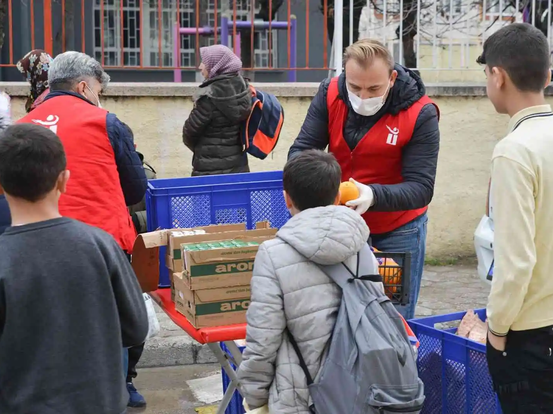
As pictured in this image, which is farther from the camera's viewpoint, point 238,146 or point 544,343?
point 238,146

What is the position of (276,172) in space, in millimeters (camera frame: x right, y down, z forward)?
(0, -148, 3481)

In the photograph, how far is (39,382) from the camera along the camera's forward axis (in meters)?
2.16

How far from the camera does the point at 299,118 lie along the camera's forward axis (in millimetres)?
6670

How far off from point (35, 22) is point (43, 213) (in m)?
6.21

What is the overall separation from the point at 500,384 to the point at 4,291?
1471mm

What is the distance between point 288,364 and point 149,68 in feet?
14.6

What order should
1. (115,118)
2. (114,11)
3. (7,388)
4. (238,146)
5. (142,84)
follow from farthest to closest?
(114,11) → (142,84) → (238,146) → (115,118) → (7,388)

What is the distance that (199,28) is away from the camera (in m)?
7.48

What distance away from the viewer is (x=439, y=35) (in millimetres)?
6951

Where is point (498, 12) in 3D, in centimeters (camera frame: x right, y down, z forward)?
(193, -169, 695)

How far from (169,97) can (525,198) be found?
4.51 m

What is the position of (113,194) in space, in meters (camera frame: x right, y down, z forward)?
(-0.72, -0.06, 3.54)

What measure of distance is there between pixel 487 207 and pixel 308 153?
236 centimetres

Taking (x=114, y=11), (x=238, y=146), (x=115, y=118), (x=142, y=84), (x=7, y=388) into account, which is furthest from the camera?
(x=114, y=11)

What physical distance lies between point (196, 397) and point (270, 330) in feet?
7.51

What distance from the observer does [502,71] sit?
241 cm

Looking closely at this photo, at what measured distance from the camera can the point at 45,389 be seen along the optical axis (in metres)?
2.16

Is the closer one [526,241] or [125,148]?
[526,241]

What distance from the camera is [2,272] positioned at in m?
2.09

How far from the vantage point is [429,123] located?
3.30m

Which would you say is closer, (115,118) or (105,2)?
(115,118)

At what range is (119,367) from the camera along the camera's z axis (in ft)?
7.57
